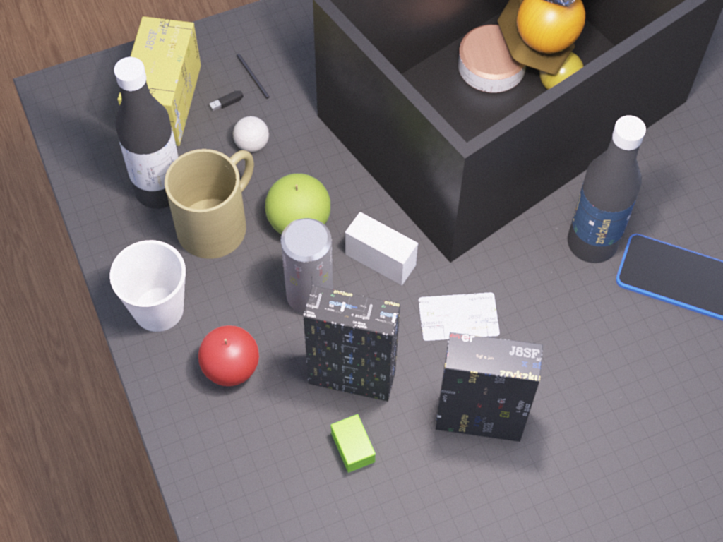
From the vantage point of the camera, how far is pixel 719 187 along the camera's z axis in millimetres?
1538

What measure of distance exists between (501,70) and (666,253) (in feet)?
0.993

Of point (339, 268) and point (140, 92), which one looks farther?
point (339, 268)

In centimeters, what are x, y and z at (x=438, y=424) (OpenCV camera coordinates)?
(8.3, 16.5, 137.3)

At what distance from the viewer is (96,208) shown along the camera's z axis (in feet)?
4.982

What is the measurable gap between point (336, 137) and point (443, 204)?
0.727ft

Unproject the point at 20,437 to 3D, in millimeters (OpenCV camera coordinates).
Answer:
(-557, 272, 2093)

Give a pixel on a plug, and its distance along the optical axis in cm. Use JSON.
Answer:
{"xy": [226, 100], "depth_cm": 158.0}

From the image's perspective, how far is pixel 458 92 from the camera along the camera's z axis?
1.599 m

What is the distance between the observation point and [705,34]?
146.8 cm

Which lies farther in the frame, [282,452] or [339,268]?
[339,268]

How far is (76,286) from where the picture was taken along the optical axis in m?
2.225

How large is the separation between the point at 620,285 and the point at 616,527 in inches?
11.23

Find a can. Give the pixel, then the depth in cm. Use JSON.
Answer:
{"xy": [306, 260], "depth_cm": 133.7}

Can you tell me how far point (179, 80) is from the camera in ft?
4.967

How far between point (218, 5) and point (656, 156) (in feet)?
4.005

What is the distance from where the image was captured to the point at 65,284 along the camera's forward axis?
222.7 cm

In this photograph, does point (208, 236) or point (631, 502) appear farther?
point (208, 236)

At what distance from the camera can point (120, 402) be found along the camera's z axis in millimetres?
2123
